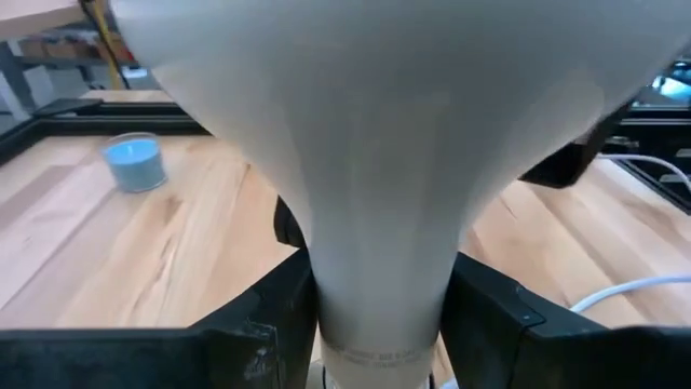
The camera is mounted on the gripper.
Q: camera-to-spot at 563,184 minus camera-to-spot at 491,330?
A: 83mm
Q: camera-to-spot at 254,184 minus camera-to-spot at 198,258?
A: 93mm
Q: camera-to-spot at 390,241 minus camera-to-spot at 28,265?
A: -197mm
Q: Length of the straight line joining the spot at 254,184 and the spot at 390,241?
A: 321mm
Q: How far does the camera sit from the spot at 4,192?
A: 346mm
